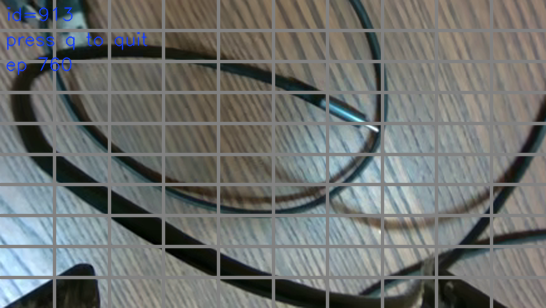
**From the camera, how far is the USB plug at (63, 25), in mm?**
166 millimeters

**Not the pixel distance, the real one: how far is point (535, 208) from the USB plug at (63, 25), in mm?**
240 millimeters

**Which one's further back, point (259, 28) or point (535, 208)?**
Point (535, 208)

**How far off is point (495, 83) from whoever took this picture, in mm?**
197 millimeters

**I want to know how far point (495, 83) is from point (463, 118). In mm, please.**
23 millimeters

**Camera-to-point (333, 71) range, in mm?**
187 millimeters

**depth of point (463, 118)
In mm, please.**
198 millimeters

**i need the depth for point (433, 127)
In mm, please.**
197 millimeters

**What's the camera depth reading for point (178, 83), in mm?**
179 millimeters

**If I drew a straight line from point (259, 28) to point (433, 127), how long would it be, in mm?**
95 millimeters

